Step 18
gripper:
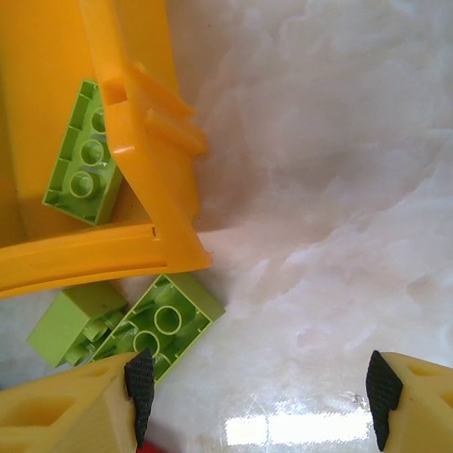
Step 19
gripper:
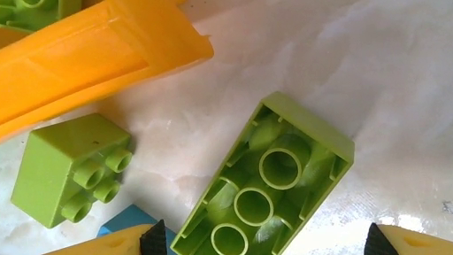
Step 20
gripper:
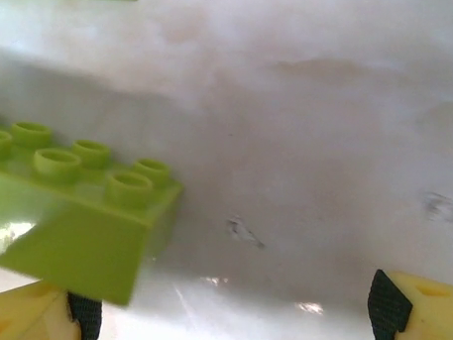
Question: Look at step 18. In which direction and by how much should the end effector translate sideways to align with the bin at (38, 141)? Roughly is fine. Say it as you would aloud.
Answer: left twelve centimetres

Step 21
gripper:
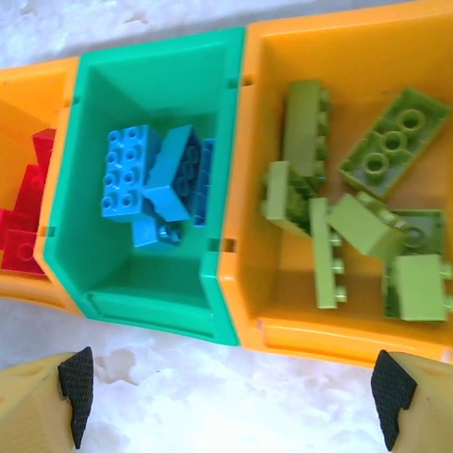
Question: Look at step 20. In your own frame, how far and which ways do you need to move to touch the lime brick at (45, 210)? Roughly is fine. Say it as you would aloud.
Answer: left four centimetres, up three centimetres and back one centimetre

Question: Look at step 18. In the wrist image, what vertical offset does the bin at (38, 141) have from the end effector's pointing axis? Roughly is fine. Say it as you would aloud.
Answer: up three centimetres

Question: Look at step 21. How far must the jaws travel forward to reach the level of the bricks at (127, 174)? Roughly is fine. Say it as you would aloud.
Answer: seventeen centimetres

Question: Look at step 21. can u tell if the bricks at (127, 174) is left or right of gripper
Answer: left

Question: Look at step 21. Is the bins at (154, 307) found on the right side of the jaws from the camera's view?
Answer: no

